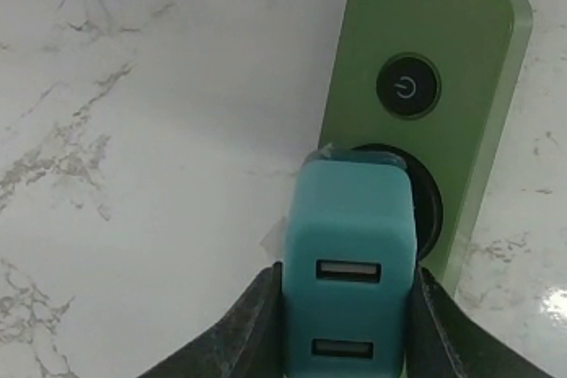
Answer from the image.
- Suppose the image were accidentally flipped top-to-bottom. On which side of centre would the green power strip then be, right or left?
- right
- If the camera rolled a half turn around its lens axis, which side of the image would the power button at pixel (409, 85) be on, right or left?
- left
- Which side of the frame, left or right, holds the power button at pixel (409, 85)?
- right
- Would swinging the camera right bring the green power strip closer to the middle of the image?
- yes
